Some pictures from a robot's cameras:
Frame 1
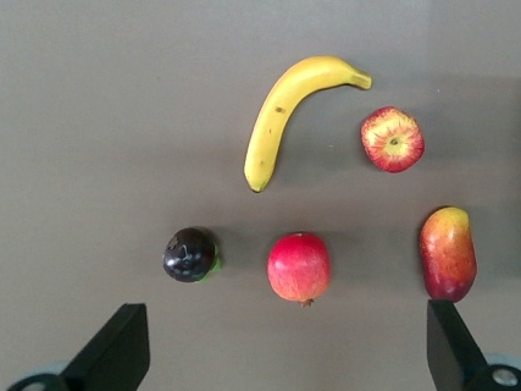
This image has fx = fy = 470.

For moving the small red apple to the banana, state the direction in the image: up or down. Up.
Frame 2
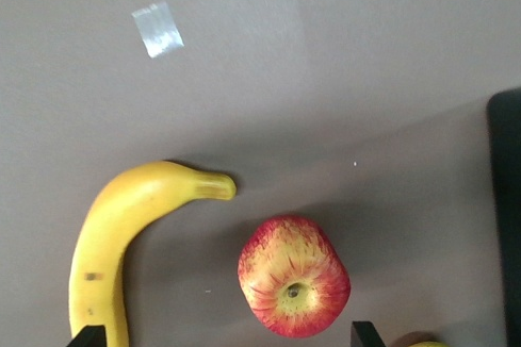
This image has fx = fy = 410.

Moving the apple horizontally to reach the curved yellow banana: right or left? Left.
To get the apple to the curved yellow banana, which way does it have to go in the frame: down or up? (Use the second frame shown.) Up.
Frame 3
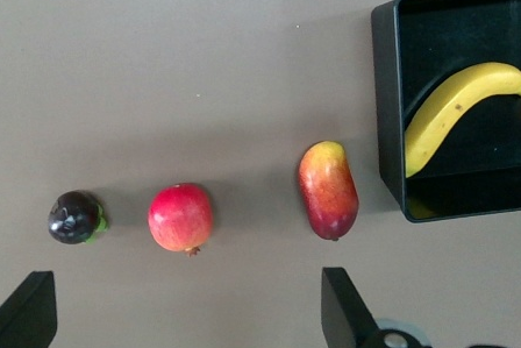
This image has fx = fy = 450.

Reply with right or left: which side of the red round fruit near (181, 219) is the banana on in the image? Right.
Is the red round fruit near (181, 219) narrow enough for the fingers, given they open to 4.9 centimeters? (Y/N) N.
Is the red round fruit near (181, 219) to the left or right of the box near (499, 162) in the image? Left.
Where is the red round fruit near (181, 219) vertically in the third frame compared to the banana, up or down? Down.
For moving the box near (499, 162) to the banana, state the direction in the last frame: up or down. Up.
